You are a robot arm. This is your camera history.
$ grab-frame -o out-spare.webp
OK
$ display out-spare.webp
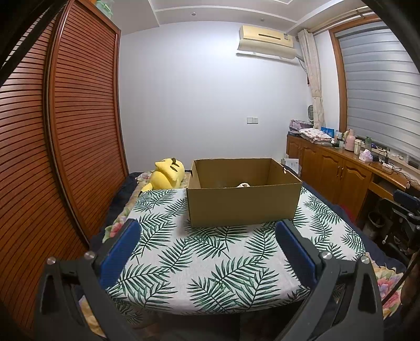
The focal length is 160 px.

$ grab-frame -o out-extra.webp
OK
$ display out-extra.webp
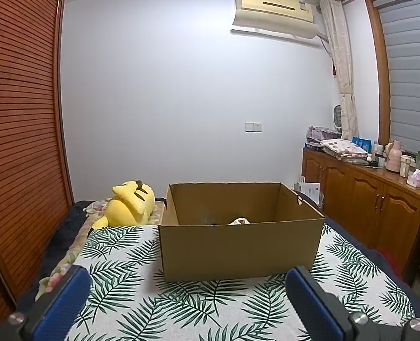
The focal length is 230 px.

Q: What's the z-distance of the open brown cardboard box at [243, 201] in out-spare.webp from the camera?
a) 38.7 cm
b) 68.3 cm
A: a)
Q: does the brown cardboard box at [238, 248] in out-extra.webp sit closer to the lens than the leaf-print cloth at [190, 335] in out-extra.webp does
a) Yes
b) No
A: b)
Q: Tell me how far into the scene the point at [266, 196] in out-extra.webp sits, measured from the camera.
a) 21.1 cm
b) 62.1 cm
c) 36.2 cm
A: b)
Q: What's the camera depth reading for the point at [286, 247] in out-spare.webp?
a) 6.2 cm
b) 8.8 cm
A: b)
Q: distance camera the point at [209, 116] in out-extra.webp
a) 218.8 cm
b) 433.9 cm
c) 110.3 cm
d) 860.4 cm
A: a)
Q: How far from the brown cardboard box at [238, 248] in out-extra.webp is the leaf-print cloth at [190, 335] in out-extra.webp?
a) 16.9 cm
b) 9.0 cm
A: a)
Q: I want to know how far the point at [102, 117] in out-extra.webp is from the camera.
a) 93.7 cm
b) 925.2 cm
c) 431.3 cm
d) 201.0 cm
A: d)
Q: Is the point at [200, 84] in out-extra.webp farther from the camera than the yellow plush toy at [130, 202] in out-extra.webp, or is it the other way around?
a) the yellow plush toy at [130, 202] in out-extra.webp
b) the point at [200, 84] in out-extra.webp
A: b)
